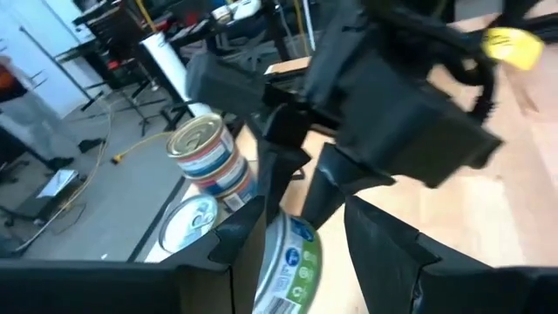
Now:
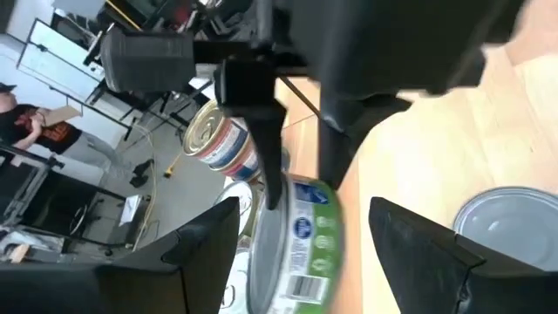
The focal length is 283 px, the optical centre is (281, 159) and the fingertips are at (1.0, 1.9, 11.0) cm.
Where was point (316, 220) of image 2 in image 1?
[303, 253]
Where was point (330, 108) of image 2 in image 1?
[331, 164]
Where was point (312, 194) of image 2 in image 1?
[302, 230]
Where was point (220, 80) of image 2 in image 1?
[267, 118]
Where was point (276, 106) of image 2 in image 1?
[302, 153]
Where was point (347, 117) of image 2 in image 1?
[344, 176]
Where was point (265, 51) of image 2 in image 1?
[307, 108]
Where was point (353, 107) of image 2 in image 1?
[351, 169]
